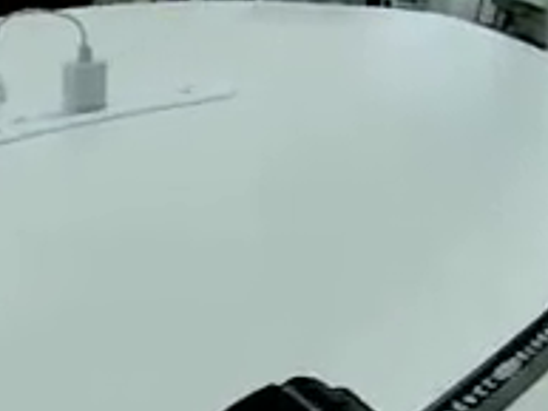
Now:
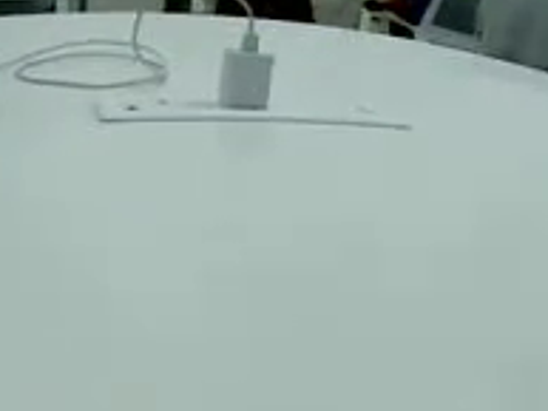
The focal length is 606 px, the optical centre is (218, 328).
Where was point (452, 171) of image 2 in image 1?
[277, 131]
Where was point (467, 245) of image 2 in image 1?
[307, 195]
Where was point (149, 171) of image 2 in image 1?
[38, 188]
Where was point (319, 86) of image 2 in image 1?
[147, 72]
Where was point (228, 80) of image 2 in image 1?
[71, 89]
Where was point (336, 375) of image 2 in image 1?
[251, 318]
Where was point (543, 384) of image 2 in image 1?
[395, 289]
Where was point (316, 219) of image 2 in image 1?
[187, 201]
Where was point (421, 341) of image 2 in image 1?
[299, 279]
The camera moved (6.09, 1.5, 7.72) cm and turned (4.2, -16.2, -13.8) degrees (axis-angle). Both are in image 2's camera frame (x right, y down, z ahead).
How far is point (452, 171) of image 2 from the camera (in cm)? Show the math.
In image 1: (277, 131)
Lens distortion: too large to triangulate
Depth by eye ≈ 46.4 cm
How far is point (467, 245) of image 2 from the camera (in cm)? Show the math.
In image 1: (307, 195)
Lens distortion: too large to triangulate
Depth by eye ≈ 35.5 cm
